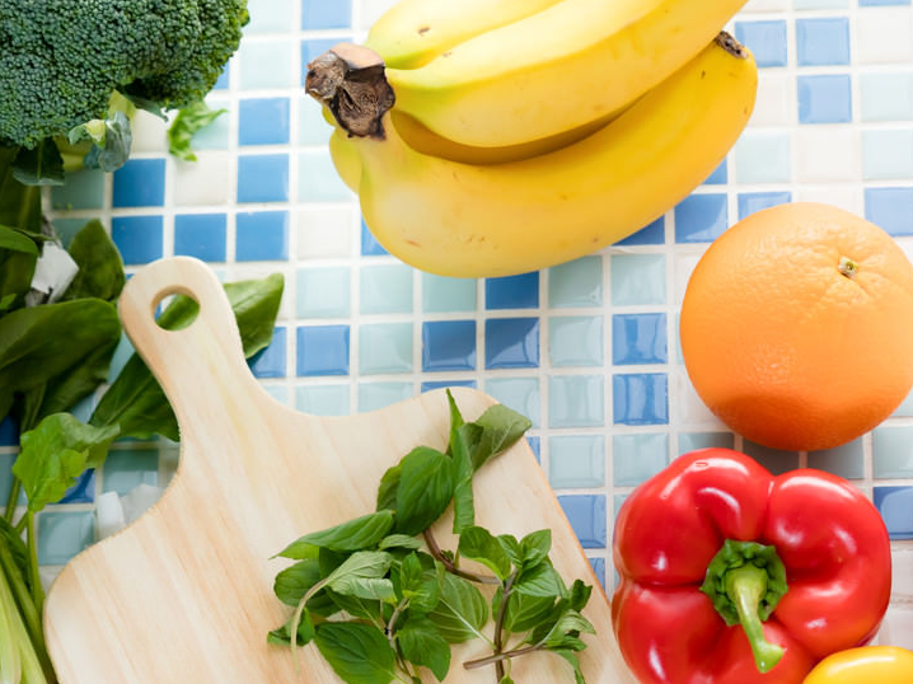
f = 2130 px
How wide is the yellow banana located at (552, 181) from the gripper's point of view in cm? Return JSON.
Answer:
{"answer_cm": 3.5}
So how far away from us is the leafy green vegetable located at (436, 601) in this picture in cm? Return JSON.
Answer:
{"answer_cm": 72.0}
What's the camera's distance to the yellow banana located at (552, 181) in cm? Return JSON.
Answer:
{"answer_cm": 71.3}
